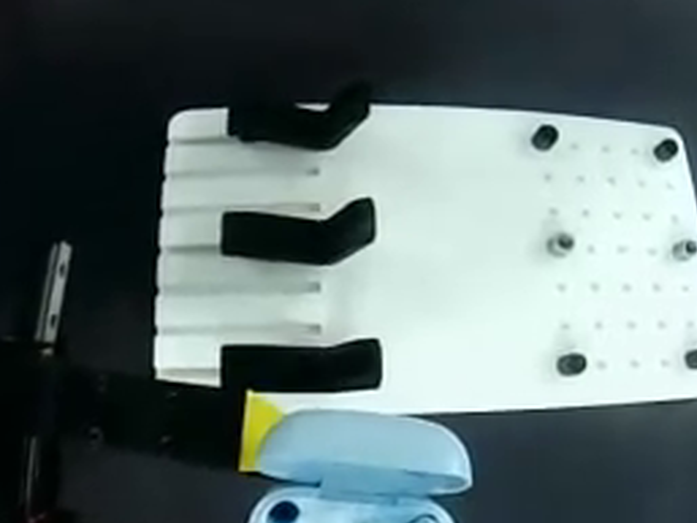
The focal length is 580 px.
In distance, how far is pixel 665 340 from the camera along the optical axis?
0.893 ft

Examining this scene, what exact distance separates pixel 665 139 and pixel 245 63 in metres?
0.243

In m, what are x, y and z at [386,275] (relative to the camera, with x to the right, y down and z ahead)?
(0.018, 0.006, 0.274)

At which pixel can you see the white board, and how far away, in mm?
(581, 291), 277 mm

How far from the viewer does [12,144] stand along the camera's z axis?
0.293 meters

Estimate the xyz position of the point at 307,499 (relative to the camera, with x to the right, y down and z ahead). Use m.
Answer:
(-0.009, 0.055, 0.125)

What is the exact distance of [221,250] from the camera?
9.90 inches

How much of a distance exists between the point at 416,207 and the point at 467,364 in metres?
0.081

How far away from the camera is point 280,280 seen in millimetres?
271

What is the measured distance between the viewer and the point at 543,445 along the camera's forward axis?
258mm

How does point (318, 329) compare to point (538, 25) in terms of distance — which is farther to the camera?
point (538, 25)

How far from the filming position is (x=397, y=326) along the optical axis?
0.267m

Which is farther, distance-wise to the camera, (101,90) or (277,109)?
(101,90)

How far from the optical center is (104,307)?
26.8 centimetres

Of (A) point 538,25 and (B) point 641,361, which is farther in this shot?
(A) point 538,25

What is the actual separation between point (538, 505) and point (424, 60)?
245mm

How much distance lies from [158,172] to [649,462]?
0.981ft

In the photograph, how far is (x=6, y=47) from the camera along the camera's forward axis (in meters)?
0.315
